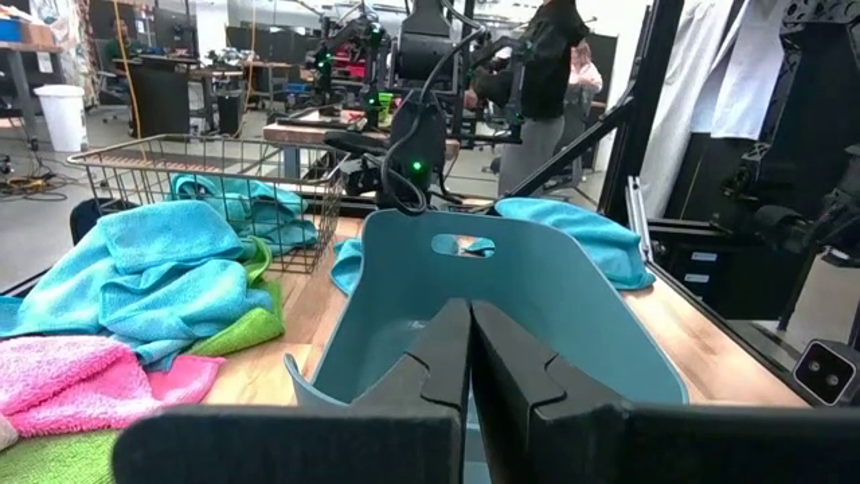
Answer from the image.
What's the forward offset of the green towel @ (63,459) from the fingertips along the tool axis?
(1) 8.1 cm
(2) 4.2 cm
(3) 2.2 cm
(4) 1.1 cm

1

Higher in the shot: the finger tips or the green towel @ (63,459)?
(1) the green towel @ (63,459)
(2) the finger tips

2

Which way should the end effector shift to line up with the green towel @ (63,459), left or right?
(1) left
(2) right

1

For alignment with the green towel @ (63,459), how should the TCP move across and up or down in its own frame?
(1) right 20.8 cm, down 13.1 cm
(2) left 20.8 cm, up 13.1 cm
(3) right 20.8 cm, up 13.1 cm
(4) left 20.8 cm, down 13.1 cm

4

